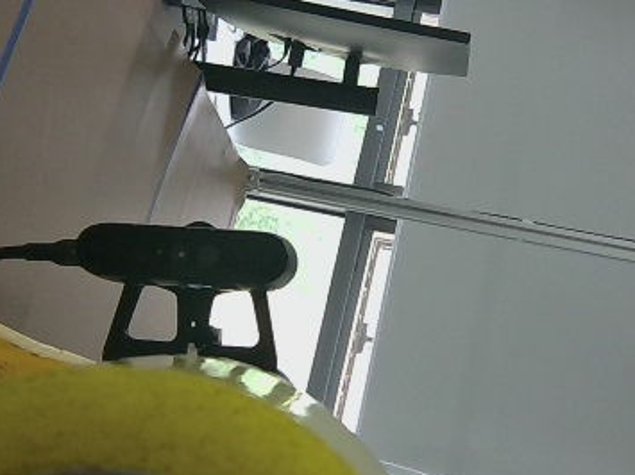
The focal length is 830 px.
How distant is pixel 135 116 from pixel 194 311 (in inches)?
23.47

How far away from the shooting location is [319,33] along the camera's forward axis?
99.2 centimetres

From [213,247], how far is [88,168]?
531 millimetres

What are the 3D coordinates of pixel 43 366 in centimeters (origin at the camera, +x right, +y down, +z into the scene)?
(-22.3, 10.5, 68.7)

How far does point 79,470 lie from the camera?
0.386ft

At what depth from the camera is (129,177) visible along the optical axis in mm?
943

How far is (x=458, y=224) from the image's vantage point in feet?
4.698

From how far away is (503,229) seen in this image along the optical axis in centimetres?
142.3

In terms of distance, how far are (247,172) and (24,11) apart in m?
0.789

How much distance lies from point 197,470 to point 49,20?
658 mm

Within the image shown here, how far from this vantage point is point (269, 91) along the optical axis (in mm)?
1186

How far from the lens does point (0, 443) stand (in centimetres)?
11.8

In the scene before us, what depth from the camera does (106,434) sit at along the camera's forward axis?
11.8cm

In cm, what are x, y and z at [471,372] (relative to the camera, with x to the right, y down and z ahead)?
(46.3, 40.6, 250.6)

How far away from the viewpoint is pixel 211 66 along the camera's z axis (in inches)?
46.95

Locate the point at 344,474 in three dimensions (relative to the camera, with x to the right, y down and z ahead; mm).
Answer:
(4, 32, 115)
